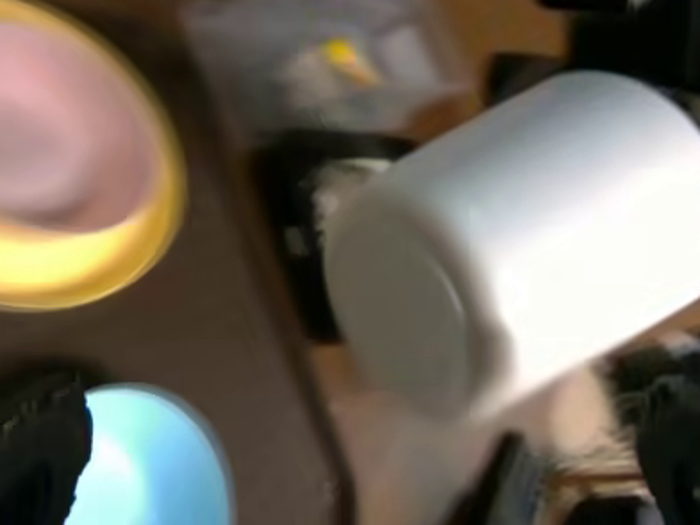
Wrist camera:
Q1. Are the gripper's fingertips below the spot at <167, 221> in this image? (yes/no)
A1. Yes.

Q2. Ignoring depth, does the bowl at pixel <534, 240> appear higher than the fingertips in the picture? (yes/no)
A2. Yes.

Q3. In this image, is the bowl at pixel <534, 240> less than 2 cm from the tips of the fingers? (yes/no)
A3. No.

